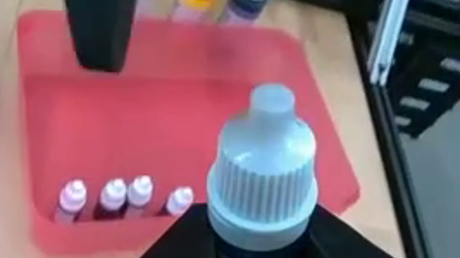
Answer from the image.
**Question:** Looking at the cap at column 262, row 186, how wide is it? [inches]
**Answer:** 0.6

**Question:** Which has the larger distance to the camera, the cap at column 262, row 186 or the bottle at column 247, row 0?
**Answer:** bottle

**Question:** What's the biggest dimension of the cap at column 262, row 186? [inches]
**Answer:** 1.0

